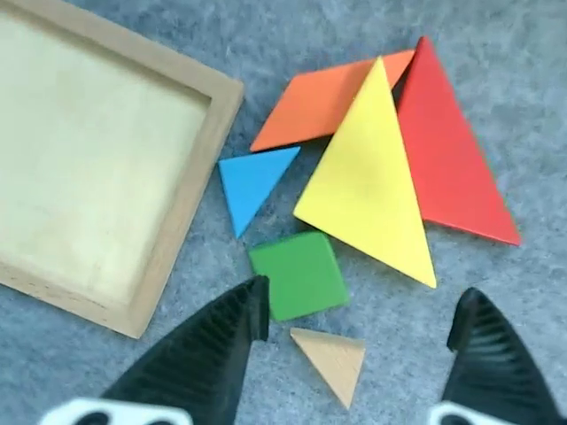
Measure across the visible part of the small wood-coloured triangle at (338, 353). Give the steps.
Physical size ≈ 2.3 cm
Endpoints: (317, 370), (357, 340)
Apparent size = sqrt((357 - 317)^2 + (370 - 340)^2) = 50 px
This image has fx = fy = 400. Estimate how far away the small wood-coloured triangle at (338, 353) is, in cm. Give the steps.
Depth = focal length * physical size / apparent size = 400 * 2.3 / 50 = 18.4 cm
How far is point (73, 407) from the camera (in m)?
0.071
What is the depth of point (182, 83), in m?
0.158
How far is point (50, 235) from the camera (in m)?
0.177
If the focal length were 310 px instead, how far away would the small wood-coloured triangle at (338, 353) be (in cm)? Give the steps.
Depth = focal length * physical size / apparent size = 310 * 2.3 / 50 = 14.3 cm
